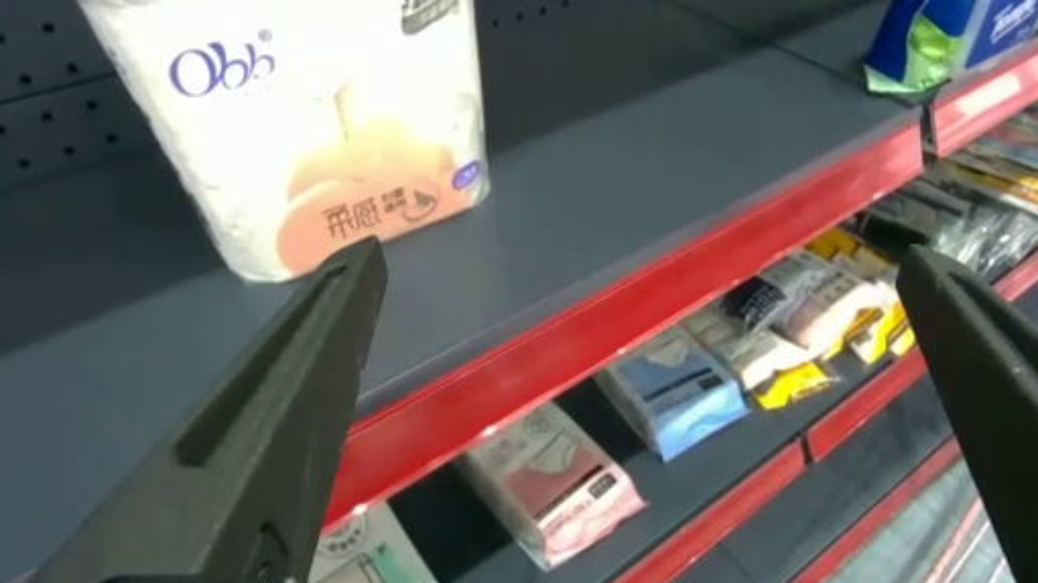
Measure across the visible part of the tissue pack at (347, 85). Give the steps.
Actual size ≈ 15.5 cm
Edges: (137, 103), (479, 75)
Size in the image = √((479 − 137)² + (103 − 75)²) = 343 px
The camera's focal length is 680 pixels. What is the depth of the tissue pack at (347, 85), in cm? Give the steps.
Distance from the camera = focal length × actual size / size in the image = 680 × 15.5 / 343 = 30.7 cm
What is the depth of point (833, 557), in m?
1.07
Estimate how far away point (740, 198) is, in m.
0.41
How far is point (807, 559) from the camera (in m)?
1.05
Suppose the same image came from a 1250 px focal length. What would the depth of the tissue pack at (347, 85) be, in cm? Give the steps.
Distance from the camera = focal length × actual size / size in the image = 1250 × 15.5 / 343 = 56.5 cm
